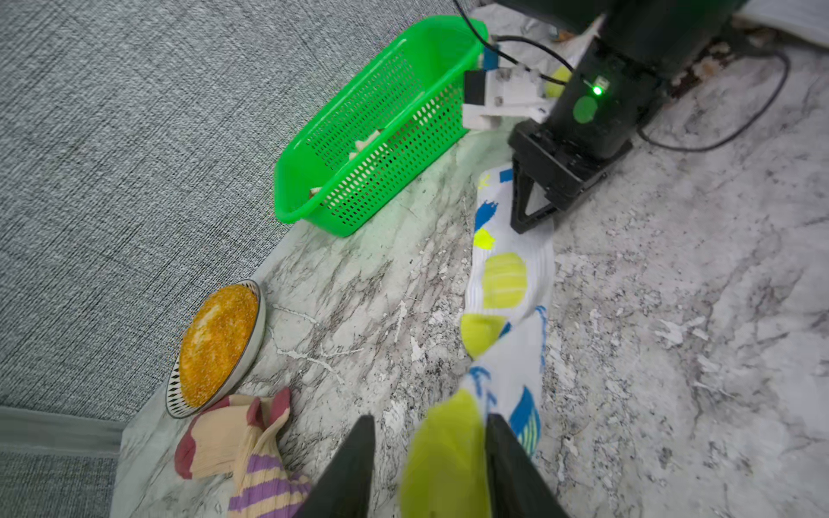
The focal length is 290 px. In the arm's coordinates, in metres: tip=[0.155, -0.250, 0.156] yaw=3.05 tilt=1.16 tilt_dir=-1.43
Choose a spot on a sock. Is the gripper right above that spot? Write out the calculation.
Sock: at (514, 260)
Where the gripper would land: (427, 428)
Error right in the image ≈ 0.021 m
Error up in the image ≈ 0.154 m
Image right, in the arm's axes = (cos(yaw), sin(yaw)) = (cos(3.05), sin(3.05)) = (-0.996, 0.091)
Image up, in the arm's axes = (-sin(yaw), cos(yaw)) = (-0.091, -0.996)
Move = error right * image right + error up * image up = 0.021 * (-0.996, 0.091) + 0.154 * (-0.091, -0.996) = (-0.035, -0.151) m
Target = tip + move = (0.155, -0.250) + (-0.035, -0.151) = (0.120, -0.401) m
Length of the move = sqrt((-0.035)^2 + (-0.151)^2) = 0.155 m
Lined up (within 0.02 m)? 0.155 >= 0.02, so no
